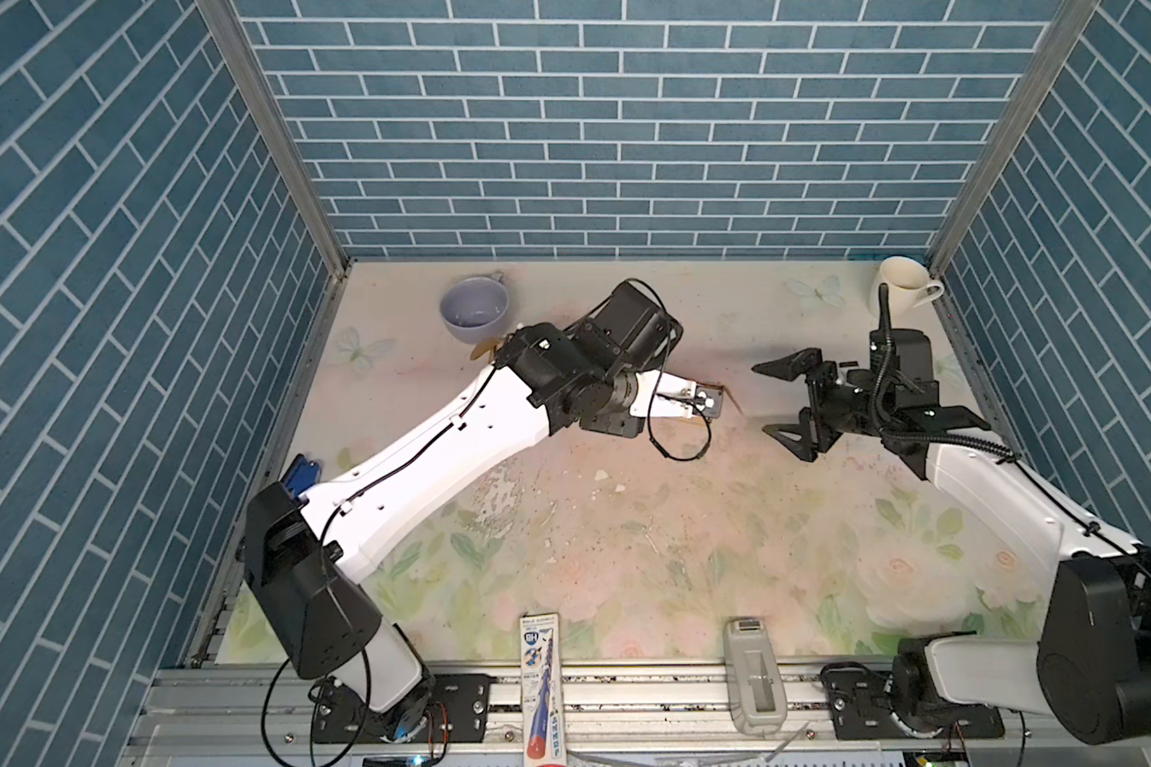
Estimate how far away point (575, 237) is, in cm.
124.5
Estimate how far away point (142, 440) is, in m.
0.75
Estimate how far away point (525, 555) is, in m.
0.87
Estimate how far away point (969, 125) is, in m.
1.06
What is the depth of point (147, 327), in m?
0.76
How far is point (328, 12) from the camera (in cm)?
90.9
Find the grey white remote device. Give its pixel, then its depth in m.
(757, 699), 0.719 m
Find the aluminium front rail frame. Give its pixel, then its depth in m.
(651, 741), 0.736 m
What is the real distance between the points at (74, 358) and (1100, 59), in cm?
131.8
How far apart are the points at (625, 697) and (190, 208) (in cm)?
84.7
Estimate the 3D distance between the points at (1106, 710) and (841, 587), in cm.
44.3
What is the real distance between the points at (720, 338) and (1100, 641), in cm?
74.7
